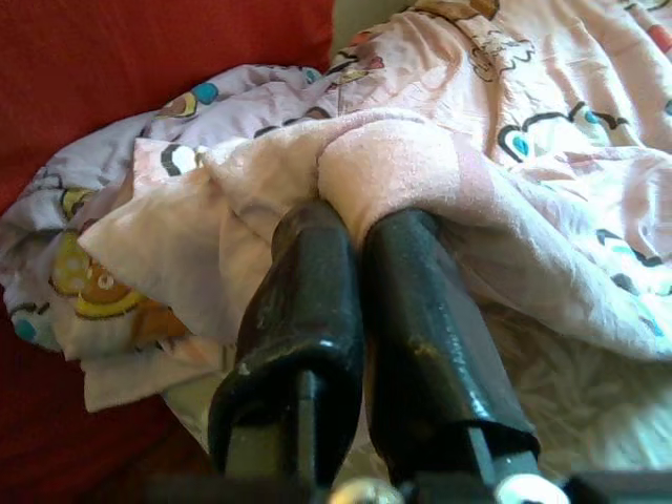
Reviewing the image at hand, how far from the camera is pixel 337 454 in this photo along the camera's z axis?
0.074m

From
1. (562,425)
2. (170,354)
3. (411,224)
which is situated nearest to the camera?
(411,224)

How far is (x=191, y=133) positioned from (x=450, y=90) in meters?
0.364

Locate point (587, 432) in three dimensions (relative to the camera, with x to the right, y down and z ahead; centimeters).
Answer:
(20.6, 14.7, 33.5)

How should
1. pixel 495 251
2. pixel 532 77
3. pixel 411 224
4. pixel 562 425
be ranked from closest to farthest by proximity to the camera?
pixel 411 224, pixel 495 251, pixel 562 425, pixel 532 77

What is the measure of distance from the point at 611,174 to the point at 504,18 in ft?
1.123

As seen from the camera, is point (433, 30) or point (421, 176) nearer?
point (421, 176)

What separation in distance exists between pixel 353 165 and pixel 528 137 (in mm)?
514

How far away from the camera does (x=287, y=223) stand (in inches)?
2.85

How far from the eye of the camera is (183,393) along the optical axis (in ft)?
1.365

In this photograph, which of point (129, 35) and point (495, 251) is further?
point (129, 35)

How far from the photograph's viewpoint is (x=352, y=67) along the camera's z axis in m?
0.713

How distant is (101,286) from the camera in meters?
0.374

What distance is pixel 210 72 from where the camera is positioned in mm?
593

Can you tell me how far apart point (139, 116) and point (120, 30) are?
0.404 ft

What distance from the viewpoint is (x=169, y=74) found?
1.771 ft

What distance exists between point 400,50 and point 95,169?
490 millimetres

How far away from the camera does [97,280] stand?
37.6 centimetres

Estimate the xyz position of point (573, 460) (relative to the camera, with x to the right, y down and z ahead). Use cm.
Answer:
(18.9, 16.4, 32.4)

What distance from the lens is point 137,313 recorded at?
0.378 metres

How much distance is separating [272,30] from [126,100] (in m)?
0.238

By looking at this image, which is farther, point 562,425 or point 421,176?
point 562,425

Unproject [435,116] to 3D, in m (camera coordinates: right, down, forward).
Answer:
(0.141, -0.179, 0.567)
